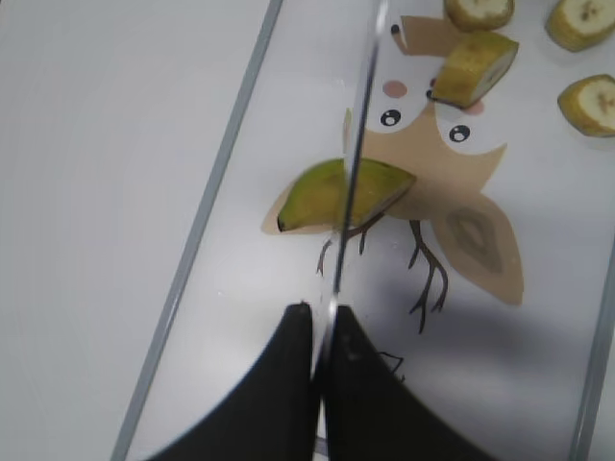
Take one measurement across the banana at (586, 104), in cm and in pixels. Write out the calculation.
Real size: about 2.9 cm
Edge pixels: (586, 78), (586, 134)
Size in pixels = 134 - 78 = 56 px
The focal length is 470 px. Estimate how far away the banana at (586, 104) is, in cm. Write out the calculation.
Distance from the camera = focal length * real size / size in pixels = 470 * 2.9 / 56 = 24.3 cm
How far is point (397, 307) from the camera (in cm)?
25.0
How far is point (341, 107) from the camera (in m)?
0.269
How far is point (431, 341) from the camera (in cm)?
24.5
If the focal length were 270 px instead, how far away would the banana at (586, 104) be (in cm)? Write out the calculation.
Distance from the camera = focal length * real size / size in pixels = 270 * 2.9 / 56 = 14.0 cm
